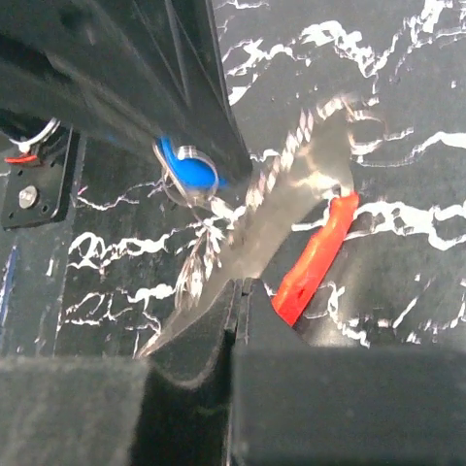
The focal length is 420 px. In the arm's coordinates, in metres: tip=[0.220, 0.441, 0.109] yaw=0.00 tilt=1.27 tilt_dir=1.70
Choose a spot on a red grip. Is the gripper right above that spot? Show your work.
Red grip: pixel (305, 276)
Spot straight below the gripper: (312, 323)
Error right in the picture ~ 0.001 m
Error up in the picture ~ 0.023 m
Picture right, in the arm's axes = (cos(yaw), sin(yaw)) = (cos(0.00), sin(0.00)) = (1.000, 0.000)
Picture up, in the arm's axes = (-sin(yaw), cos(yaw)) = (0.000, 1.000)
Move = error right * picture right + error up * picture up = 0.001 * (1.000, 0.000) + 0.023 * (0.000, 1.000) = (0.001, 0.023) m
Target = tip + move = (0.220, 0.441) + (0.001, 0.023) = (0.221, 0.464) m
Distance to move = sqrt(0.001**2 + 0.023**2) = 0.023 m
Lined up (within 0.02 m)? 0.023 >= 0.02, so no
